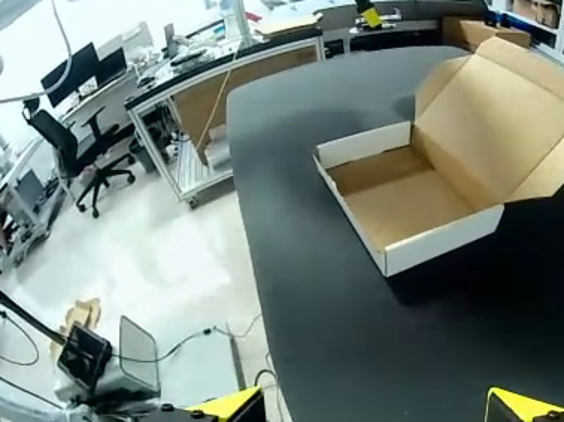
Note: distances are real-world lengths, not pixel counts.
Going straight from point (232, 360) to point (237, 249) covers 57.7 cm.
Relative to the camera, point (249, 205) sits at a depth of 43.1 cm.
The camera's distance to point (181, 301) comes out to 133.4 cm.
Between point (237, 249) and point (508, 140), the one lying at greater depth is point (237, 249).
A straight line from point (249, 205) to point (508, 140) would be 33.3 cm long.
Point (232, 360) is at a depth of 97.0 cm.
Measured in 3D, the distance from point (487, 312) to point (181, 301) is 131.7 cm.
Measured from the camera, the farther of point (117, 303) and point (487, 312) is point (117, 303).
